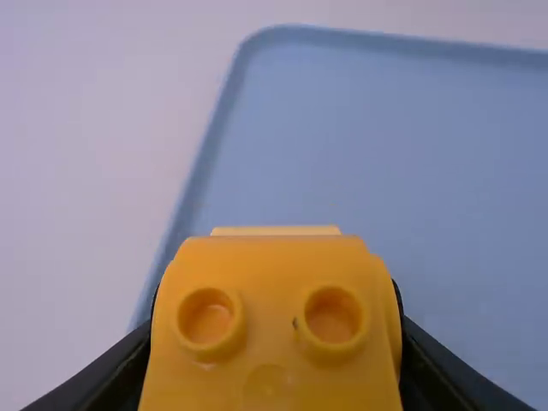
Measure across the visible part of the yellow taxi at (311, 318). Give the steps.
True size ≈ 5.5 cm
Edges: (152, 318), (399, 318)
Apparent size = 399 - 152 = 247 px
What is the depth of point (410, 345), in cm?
7.4
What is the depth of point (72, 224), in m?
0.167
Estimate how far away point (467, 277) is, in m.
0.150
